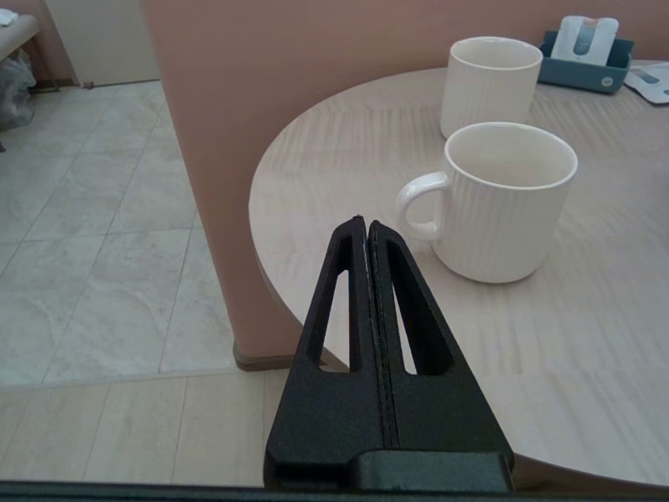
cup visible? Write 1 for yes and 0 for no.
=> 1
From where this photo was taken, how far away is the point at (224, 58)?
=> ~611 mm
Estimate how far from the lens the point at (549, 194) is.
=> ~291 mm
